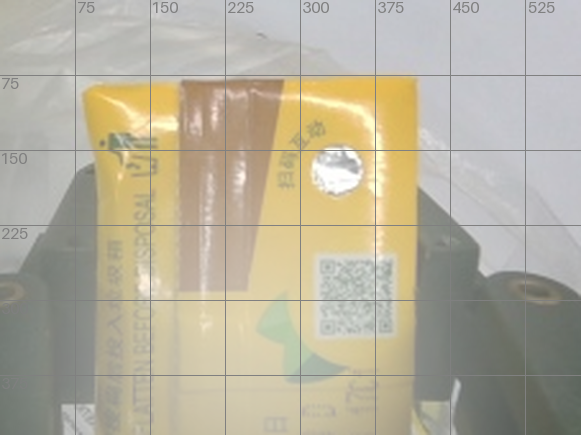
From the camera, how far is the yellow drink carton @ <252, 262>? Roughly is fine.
74 mm

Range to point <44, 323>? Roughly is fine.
63 mm

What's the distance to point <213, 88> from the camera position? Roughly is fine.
72 mm

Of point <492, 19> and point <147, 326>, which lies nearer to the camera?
point <147, 326>

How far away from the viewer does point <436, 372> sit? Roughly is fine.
85 mm

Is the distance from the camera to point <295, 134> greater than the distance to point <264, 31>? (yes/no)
no

